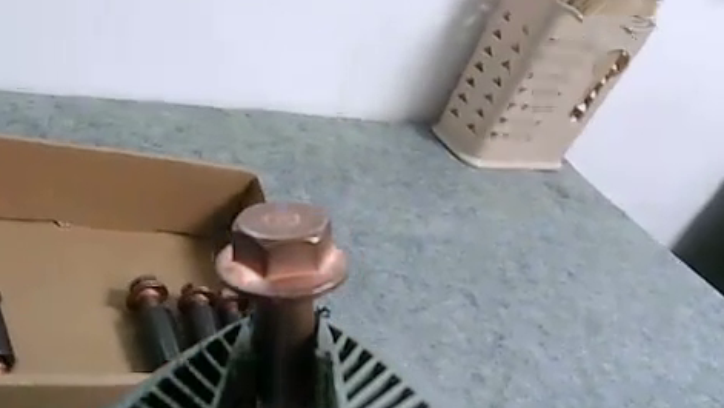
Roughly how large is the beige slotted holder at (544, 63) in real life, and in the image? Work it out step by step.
True span ≈ 15.6 cm
Edges: (489, 167), (577, 13)
Apparent span = √((577 − 489)² + (167 − 13)²) = 177 px
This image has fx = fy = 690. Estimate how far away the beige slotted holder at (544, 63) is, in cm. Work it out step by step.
Distance = focal length × true span ÷ apparent span = 690 × 15.6 ÷ 177 = 60.8 cm
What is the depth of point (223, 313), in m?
0.351
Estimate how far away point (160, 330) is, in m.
0.324
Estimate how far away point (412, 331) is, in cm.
42.2
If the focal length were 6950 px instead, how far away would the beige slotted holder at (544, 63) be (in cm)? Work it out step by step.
Distance = focal length × true span ÷ apparent span = 6950 × 15.6 ÷ 177 = 612.5 cm
